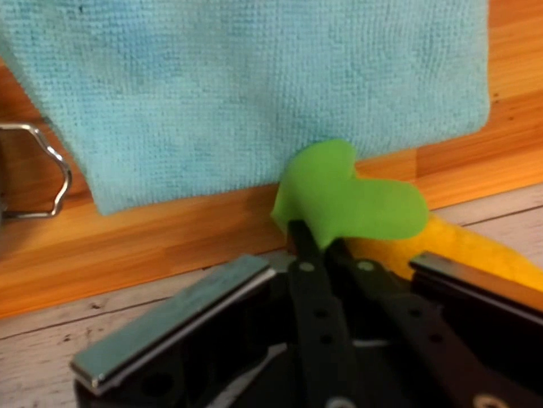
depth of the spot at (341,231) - 14.4 centimetres
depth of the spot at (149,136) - 14.7 centimetres
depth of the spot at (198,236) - 18.0 centimetres
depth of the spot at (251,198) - 17.4 centimetres
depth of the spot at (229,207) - 17.5 centimetres
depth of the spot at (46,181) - 15.5 centimetres
